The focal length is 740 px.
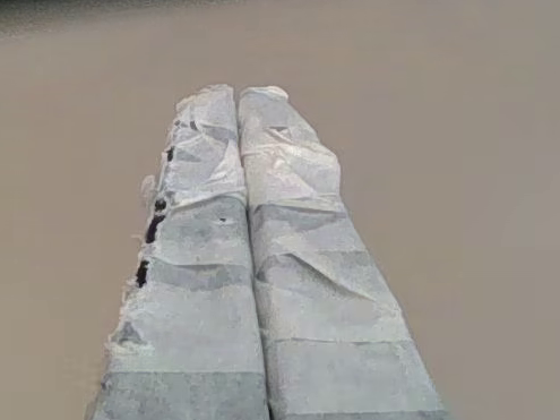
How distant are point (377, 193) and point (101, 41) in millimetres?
152

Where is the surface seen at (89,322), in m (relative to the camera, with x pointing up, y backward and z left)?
(-0.040, -0.260, 0.069)

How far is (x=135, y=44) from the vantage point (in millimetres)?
341

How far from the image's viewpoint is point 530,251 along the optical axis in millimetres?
278

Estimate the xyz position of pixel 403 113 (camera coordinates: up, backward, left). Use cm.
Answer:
(4.1, -31.6, -5.0)

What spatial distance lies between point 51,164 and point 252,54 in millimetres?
106

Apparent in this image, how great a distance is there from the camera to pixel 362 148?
12.03 inches

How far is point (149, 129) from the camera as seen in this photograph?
310mm

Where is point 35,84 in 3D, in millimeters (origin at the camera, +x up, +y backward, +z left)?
(58, -326, 113)

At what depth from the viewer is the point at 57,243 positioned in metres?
0.278

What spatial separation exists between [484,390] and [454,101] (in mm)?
126

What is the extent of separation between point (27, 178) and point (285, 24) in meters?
0.141

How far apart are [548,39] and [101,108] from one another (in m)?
0.202

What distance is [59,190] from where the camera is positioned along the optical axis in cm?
29.2

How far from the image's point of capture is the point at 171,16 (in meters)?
0.351

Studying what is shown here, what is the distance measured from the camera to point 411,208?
0.289m

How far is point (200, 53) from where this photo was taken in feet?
1.105
